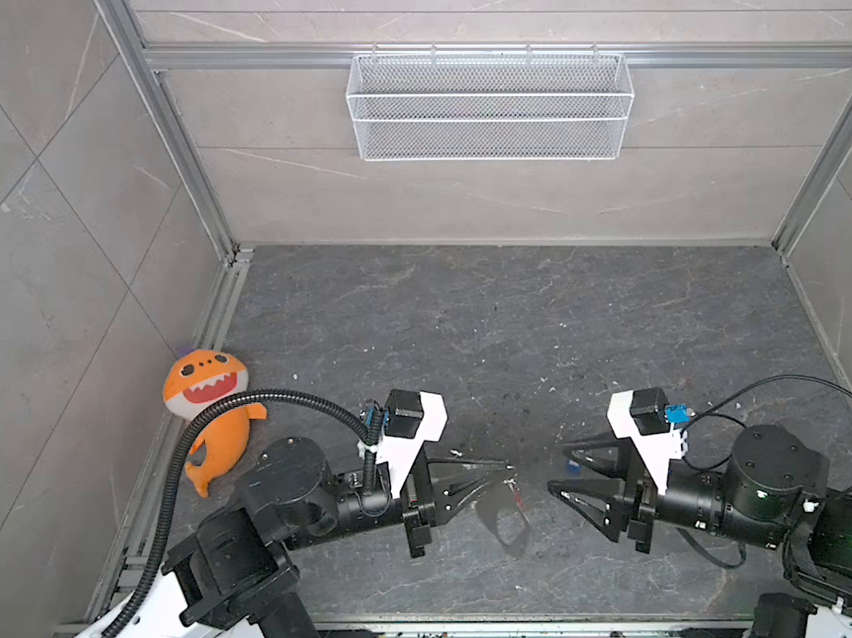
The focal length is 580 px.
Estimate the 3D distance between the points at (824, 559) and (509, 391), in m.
0.587
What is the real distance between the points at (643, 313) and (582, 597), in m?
0.528
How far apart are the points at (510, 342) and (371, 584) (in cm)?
46.1
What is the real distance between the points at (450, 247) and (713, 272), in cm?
54.1
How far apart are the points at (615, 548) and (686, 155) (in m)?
0.705
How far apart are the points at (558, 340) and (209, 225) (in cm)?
74.4
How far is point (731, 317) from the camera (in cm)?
111.2
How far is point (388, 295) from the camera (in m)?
1.149
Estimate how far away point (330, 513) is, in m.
0.507
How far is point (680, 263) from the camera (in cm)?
120.6
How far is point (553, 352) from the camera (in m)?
1.062
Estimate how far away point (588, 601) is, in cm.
79.9
